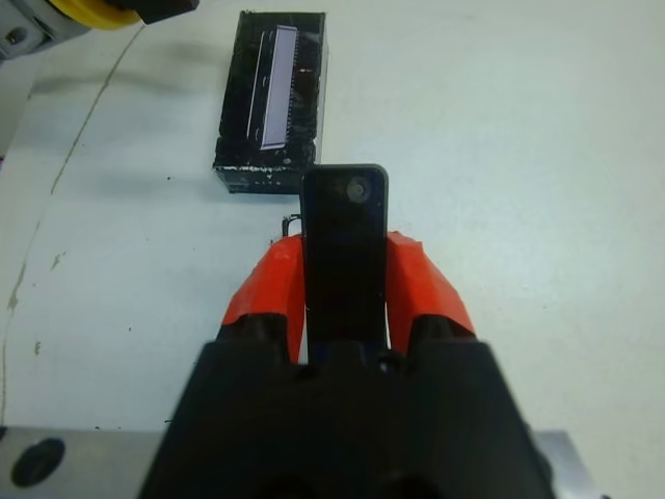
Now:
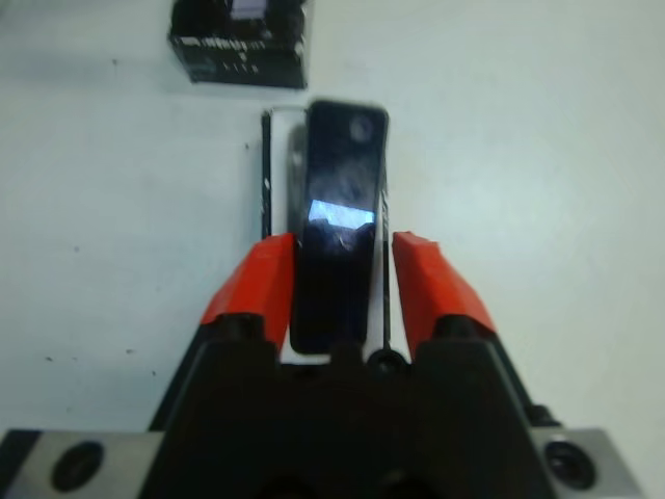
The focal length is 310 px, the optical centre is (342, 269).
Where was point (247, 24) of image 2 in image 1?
[273, 154]
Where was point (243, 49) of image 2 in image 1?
[269, 171]
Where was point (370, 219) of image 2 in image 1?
moved
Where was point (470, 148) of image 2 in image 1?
[456, 232]
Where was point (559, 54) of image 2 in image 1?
[526, 152]
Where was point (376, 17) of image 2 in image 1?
[372, 136]
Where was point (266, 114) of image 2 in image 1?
[285, 219]
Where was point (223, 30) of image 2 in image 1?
[255, 159]
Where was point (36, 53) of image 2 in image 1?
[107, 174]
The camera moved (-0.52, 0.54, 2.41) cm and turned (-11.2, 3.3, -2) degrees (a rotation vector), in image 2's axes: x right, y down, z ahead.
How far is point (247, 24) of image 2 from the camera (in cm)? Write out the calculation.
Same point in image 1: (273, 154)
Lens distortion: small
Without the rotation = (273, 154) rotated by (11.2, -3.3, 2) degrees = (252, 73)
Disparity in y = 73 − 24 = 49 px
Pixels from centre = 73 − 269 = -196 px
Depth = (focal length × move down − pixels from centre × move ahead) / disparity = (310 × 0.54 − (-196) × 2.41) / 49 = (167.4 − (-472.36)) / 49 = 639.76 / 49 = 13.1 cm
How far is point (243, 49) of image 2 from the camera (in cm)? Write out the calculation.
Same point in image 1: (269, 171)
Lens distortion: small
Without the rotation = (269, 171) rotated by (11.2, -3.3, 2) degrees = (247, 93)
Disparity in y = 93 − 49 = 44 px
Pixels from centre = 93 − 269 = -176 px
Depth = (focal length × move down − pixels from centre × move ahead) / disparity = (310 × 0.54 − (-176) × 2.41) / 44 = (167.4 − (-424.16)) / 44 = 591.56 / 44 = 13.4 cm
